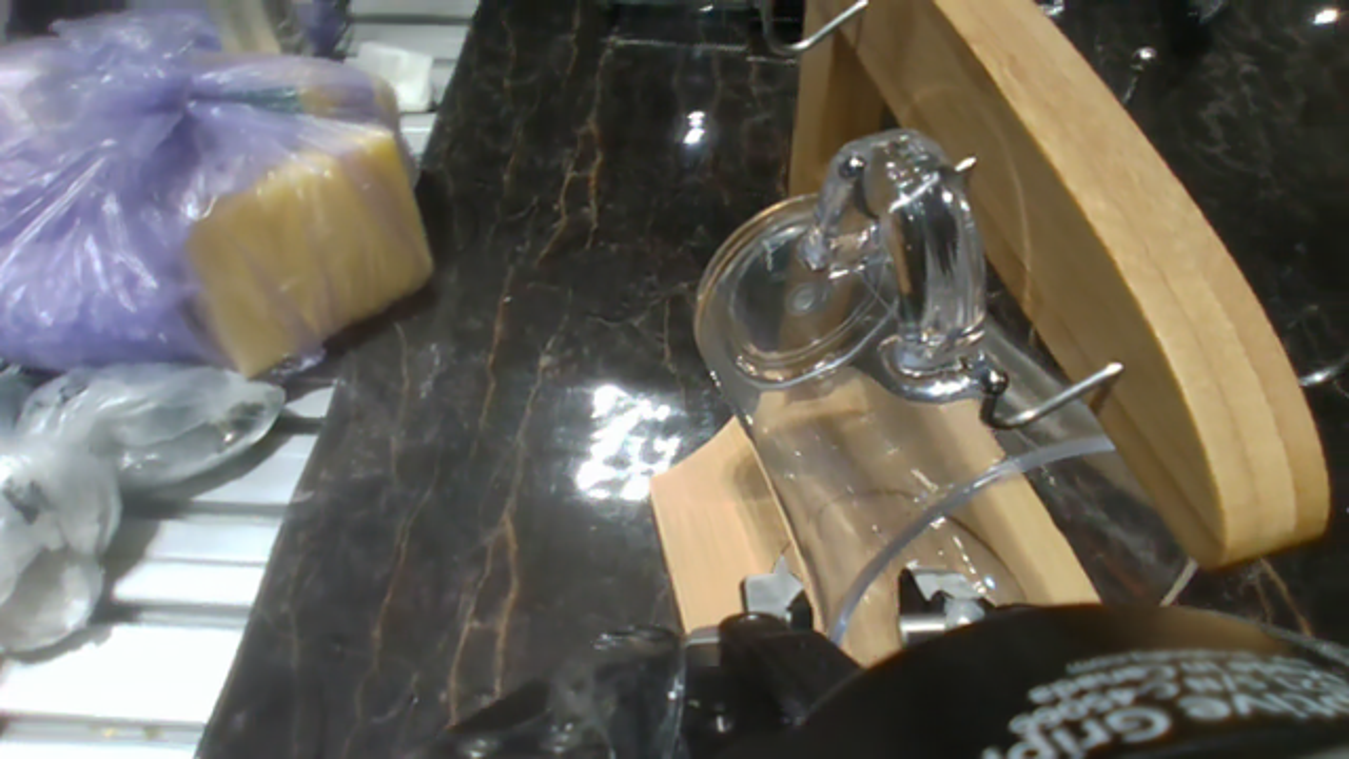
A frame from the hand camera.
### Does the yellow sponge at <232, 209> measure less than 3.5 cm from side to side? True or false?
False.

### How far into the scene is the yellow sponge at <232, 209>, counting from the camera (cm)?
36.4 cm.

